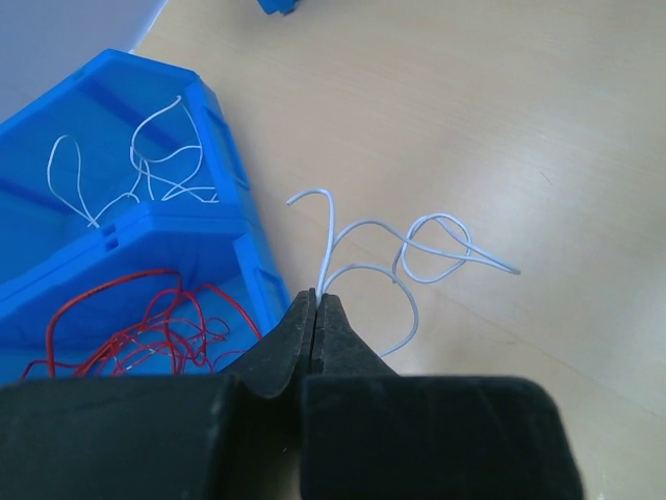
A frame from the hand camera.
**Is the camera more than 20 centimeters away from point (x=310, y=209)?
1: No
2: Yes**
2: Yes

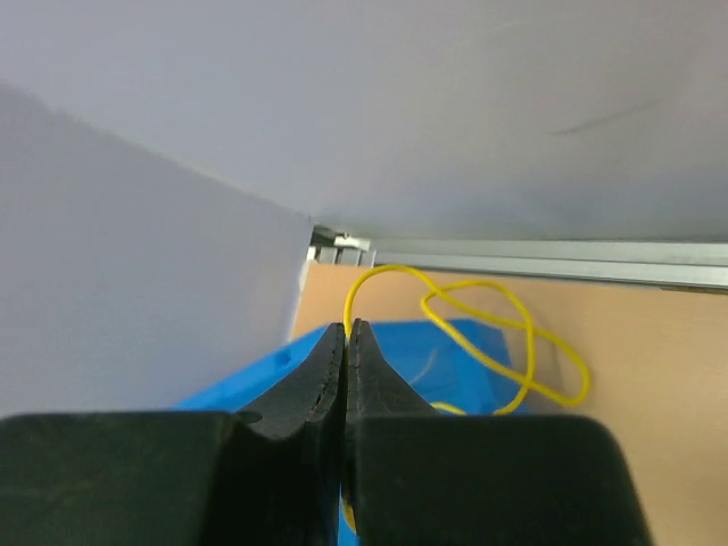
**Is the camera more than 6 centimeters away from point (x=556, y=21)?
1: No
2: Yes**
2: Yes

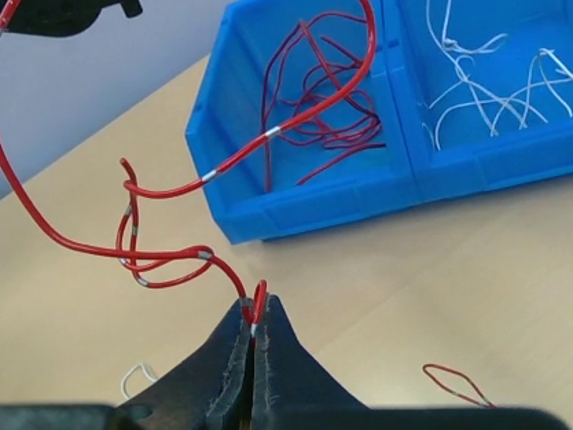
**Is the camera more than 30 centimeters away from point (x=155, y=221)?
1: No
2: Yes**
2: Yes

